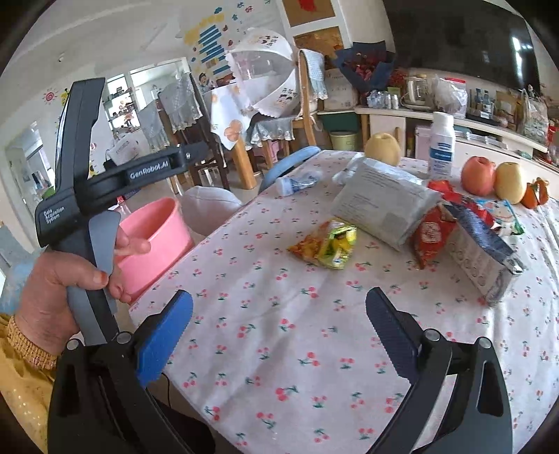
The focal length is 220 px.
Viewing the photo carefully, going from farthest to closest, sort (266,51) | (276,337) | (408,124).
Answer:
(408,124)
(266,51)
(276,337)

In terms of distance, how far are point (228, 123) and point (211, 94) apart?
0.236 metres

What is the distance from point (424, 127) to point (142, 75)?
15.733ft

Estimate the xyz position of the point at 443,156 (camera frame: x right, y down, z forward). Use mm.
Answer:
(290, -135, 287)

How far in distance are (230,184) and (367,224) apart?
1.586 metres

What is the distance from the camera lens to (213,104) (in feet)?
3.703

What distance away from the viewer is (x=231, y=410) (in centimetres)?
12.9

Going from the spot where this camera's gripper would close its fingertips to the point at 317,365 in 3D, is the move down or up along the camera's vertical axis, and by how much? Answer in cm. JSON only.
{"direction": "down", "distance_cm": 7.5}

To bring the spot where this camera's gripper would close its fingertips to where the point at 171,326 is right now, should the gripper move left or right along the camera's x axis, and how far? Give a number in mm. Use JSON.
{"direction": "left", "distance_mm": 51}

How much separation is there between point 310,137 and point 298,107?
0.751 ft

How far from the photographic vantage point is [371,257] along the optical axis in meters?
0.234

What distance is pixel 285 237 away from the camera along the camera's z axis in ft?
0.975

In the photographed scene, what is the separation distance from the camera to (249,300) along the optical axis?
22.5 cm

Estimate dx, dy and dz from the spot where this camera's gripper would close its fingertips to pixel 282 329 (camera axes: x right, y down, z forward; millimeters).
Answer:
(1, 56, 59)

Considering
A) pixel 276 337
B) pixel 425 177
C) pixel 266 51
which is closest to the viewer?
pixel 276 337

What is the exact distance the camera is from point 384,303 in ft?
0.283

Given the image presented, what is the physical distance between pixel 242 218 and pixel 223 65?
2.387 metres

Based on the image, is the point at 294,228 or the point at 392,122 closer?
the point at 294,228

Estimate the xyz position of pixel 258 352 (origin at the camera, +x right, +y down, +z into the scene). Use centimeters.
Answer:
(-2.1, 11.0, 17.3)

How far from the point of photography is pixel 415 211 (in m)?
0.217

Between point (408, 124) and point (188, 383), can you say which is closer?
point (188, 383)

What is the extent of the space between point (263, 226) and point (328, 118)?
1.421 meters

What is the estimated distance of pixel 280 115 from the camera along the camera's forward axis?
53.10 inches

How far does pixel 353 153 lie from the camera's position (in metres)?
0.507

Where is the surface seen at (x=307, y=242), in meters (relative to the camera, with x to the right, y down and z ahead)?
(0.031, 0.013, 0.251)

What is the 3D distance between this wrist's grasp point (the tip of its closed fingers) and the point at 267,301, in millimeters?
98

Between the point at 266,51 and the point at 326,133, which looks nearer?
the point at 266,51
